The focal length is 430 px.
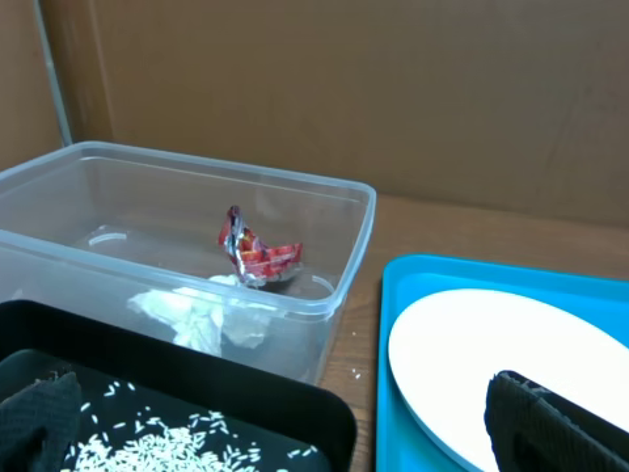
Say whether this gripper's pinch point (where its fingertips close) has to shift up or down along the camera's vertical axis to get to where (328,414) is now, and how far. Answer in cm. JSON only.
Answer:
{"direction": "down", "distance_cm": 7.2}

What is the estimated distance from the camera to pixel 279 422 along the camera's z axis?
267 mm

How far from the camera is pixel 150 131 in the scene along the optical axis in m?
0.672

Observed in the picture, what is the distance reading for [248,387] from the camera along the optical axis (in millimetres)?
262

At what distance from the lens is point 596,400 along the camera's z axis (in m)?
0.315

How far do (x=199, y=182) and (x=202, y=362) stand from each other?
0.208 meters

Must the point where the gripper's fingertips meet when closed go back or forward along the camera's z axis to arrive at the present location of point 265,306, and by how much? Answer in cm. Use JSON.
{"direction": "forward", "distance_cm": 14.5}

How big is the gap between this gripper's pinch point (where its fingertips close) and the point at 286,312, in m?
0.144

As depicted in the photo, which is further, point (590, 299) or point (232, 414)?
point (590, 299)

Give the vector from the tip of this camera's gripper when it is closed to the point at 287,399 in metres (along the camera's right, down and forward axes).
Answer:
(-0.009, 0.065, 0.163)

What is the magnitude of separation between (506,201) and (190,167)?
1.383ft

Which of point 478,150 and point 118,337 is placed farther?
point 478,150

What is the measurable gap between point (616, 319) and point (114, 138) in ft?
2.370

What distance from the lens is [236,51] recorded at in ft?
1.894

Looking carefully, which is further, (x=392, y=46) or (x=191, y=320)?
(x=392, y=46)

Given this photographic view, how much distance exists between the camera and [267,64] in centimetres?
57.6

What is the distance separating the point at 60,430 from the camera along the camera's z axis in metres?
0.084

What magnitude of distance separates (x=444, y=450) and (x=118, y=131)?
2.169ft

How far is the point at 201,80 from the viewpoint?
61.0cm

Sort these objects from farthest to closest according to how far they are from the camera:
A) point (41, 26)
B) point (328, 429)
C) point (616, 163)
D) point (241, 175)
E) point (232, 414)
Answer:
point (41, 26)
point (616, 163)
point (241, 175)
point (232, 414)
point (328, 429)

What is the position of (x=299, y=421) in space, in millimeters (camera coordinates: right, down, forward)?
(-10, 114, 262)

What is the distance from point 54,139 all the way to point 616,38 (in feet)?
2.615

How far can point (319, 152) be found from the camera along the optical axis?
24.36 inches

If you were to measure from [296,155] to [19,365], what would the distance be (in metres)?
0.439

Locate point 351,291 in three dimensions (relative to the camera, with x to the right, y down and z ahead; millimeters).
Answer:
(35, 53, 411)

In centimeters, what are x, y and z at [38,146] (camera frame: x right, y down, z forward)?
(-44.9, -14.6, 65.9)

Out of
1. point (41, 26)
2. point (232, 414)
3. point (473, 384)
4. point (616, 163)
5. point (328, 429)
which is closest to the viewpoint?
point (328, 429)
